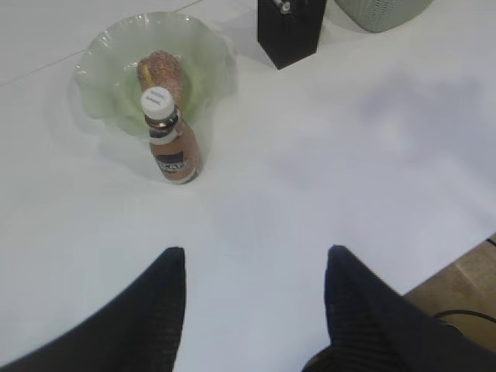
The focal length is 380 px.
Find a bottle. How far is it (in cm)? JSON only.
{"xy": [174, 149], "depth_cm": 44.6}
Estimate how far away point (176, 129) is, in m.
0.426
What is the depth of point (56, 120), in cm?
57.6
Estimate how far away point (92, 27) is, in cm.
64.9
